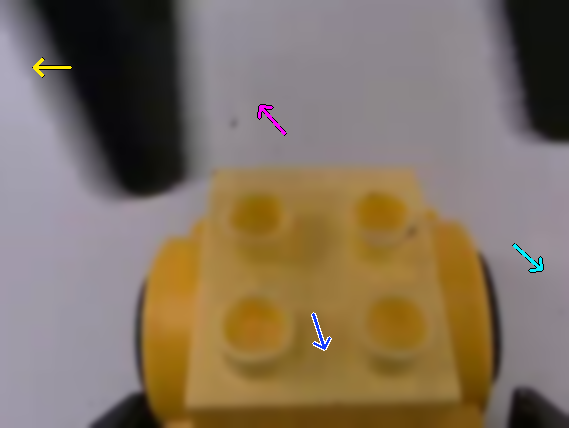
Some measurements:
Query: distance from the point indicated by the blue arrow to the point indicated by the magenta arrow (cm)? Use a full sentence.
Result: The real-world distance between the point indicated by the blue arrow and the point indicated by the magenta arrow is approximately 10.1 cm.
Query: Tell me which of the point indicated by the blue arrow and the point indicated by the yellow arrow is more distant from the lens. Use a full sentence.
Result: Ranking the point indicated by the blue arrow and the point indicated by the yellow arrow by depth, the farther comes out as the point indicated by the yellow arrow.
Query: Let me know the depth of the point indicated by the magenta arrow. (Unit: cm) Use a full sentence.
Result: The depth at the point indicated by the magenta arrow is 15.9 cm.
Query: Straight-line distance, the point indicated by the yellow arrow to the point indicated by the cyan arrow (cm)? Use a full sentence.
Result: The point indicated by the yellow arrow and the point indicated by the cyan arrow sit about 16.1 cm from each other.
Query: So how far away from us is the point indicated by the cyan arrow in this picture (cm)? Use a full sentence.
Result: Along the camera's viewing axis, the point indicated by the cyan arrow is 11.9 cm out.
